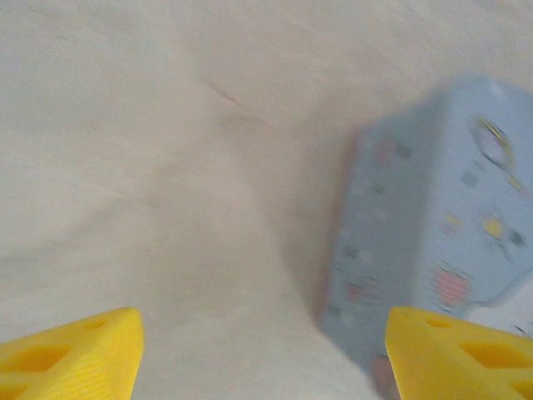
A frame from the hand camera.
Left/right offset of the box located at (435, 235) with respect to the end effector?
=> 60 millimetres to the right
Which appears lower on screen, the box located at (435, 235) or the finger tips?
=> the finger tips
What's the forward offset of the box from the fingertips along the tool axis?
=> 28 millimetres
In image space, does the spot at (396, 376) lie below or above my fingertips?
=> below
